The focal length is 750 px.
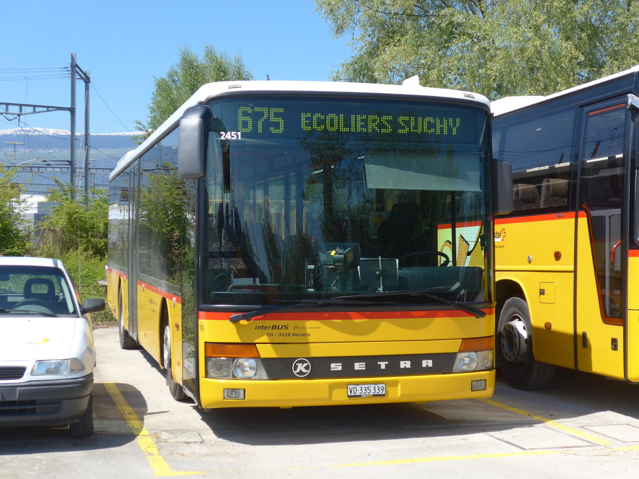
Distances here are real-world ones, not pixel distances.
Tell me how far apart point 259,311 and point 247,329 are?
0.19m

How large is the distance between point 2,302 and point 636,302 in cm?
617

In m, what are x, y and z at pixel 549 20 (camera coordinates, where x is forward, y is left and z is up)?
(17.62, -5.42, 5.16)

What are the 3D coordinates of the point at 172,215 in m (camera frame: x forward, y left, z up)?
(7.91, 1.55, 0.26)

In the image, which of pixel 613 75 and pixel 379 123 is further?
pixel 613 75

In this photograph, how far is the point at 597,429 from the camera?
742cm

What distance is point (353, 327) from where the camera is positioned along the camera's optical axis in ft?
21.3

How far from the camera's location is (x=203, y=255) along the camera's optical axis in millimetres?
6402

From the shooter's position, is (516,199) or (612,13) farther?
(612,13)

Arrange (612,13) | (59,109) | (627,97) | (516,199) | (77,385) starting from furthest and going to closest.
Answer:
1. (59,109)
2. (612,13)
3. (516,199)
4. (627,97)
5. (77,385)

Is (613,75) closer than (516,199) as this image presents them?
Yes

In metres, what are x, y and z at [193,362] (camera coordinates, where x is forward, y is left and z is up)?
(6.70, 1.13, -1.10)

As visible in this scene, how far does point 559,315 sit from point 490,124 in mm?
2717

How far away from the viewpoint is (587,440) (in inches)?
271

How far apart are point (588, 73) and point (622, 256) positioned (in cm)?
1198

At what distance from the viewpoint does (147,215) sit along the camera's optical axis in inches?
380

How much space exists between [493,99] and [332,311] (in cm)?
1405

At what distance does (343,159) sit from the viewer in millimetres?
6605

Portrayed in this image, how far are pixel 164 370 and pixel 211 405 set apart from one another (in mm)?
4221

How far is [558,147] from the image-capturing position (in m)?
8.83

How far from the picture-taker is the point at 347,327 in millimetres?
6469

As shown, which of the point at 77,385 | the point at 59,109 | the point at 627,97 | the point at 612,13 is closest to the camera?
the point at 77,385

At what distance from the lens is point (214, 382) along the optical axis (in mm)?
6312
